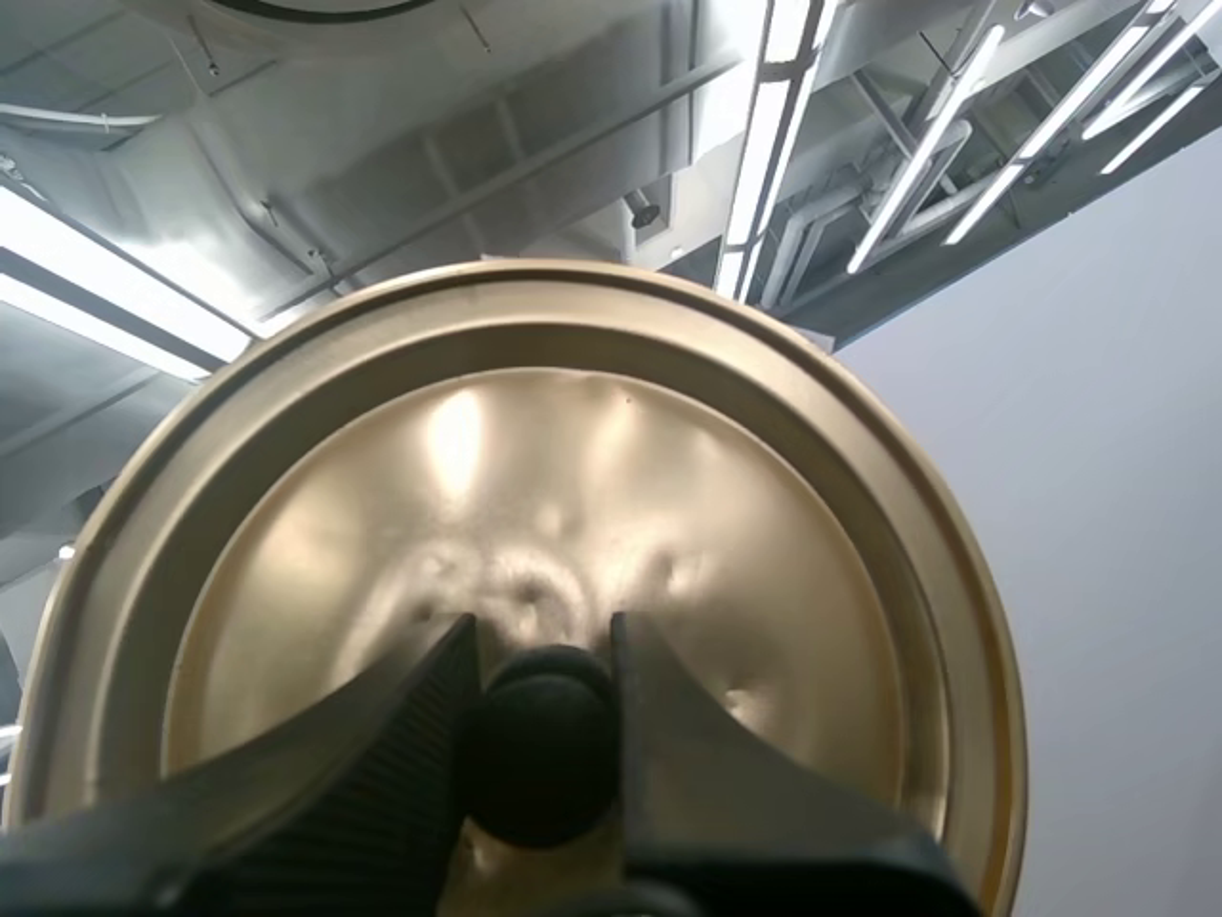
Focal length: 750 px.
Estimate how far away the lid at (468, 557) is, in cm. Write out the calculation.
True span ≈ 16.8 cm
Edge pixels: (90, 524), (997, 604)
Span in pixels = √((997 - 90)² + (604 - 524)²) = 911 px
Depth = focal length · true span / span in pixels = 750 · 16.8 / 911 = 13.8 cm
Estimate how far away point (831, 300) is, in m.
3.616
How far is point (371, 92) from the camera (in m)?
1.550
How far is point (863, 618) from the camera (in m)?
0.147
